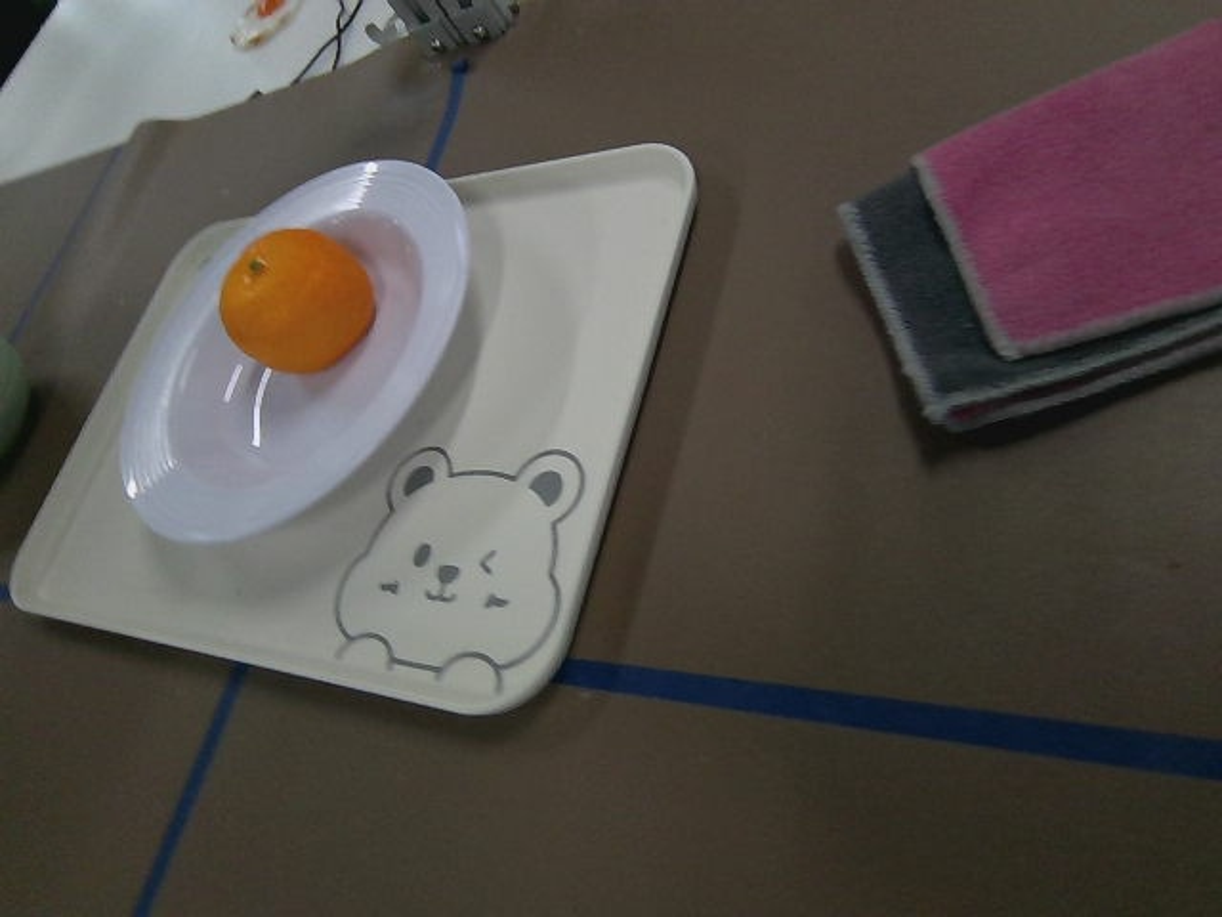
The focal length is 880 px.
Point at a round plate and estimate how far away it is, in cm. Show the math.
Location: (231, 444)
Edge pixels: (144, 519), (446, 184)
Apparent size = sqrt((446 - 144)^2 + (519 - 184)^2) = 451 px
Actual size ≈ 22.6 cm
Depth = focal length * actual size / apparent size = 880 * 22.6 / 451 = 44.1 cm
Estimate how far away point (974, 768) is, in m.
0.247
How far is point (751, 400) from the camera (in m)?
0.336
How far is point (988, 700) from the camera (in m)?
0.253
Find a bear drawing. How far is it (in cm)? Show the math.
Location: (451, 583)
Edge pixels: (434, 672), (474, 470)
Apparent size = sqrt((474 - 434)^2 + (672 - 470)^2) = 206 px
Actual size ≈ 8.7 cm
Depth = focal length * actual size / apparent size = 880 * 8.7 / 206 = 37.2 cm
